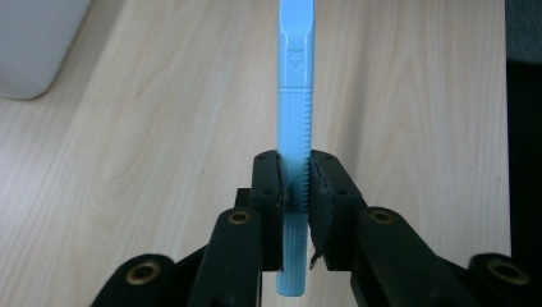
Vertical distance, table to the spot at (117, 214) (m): 0.000
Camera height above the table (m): 0.177
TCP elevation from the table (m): 0.066
